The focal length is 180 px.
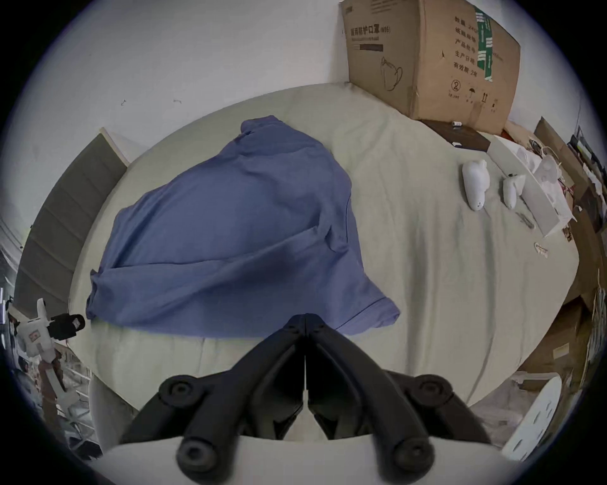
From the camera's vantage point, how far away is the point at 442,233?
19.1cm

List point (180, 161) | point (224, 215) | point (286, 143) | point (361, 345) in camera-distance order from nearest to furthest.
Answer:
point (361, 345) < point (224, 215) < point (286, 143) < point (180, 161)

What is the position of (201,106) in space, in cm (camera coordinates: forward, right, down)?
(68.3, -55.0, -73.8)

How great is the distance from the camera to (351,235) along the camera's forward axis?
0.21 metres

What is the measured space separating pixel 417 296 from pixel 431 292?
0.02 meters

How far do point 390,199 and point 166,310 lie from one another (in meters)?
0.35

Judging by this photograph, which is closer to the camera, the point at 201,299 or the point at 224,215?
the point at 201,299

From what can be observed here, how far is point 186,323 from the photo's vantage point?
178mm

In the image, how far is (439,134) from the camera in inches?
12.52

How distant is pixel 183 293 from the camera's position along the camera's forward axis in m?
0.19

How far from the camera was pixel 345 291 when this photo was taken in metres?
0.17

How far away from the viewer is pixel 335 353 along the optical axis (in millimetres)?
66

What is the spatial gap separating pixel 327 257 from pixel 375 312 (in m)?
0.08

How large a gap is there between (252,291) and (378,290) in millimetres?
131

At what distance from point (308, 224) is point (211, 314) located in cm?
15.8

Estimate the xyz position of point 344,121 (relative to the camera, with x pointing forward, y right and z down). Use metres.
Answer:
(0.373, 0.101, -0.300)

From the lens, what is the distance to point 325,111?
0.42m

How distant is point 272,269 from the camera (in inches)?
7.45

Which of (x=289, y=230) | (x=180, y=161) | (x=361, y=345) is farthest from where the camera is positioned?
(x=180, y=161)

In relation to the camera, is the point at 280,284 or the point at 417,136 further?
the point at 417,136

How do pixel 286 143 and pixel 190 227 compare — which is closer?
pixel 190 227

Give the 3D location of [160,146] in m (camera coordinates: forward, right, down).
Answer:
(0.645, -0.739, -0.496)

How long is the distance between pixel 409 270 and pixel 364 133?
12.15 inches
